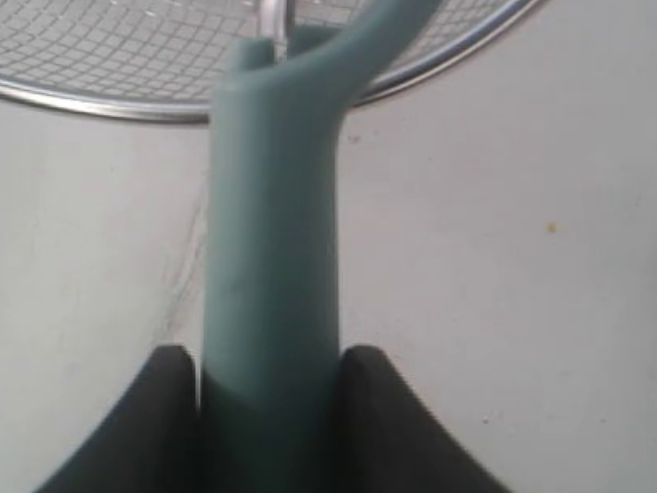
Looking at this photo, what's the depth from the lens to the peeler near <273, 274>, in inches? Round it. Around 4 in.
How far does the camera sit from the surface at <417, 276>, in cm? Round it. Around 25 cm.
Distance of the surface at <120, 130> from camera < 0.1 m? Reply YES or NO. NO.
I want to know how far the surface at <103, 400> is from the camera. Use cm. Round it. Around 28 cm.
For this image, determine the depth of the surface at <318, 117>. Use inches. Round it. Around 4 in.
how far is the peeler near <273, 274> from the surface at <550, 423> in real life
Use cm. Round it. Around 17 cm.
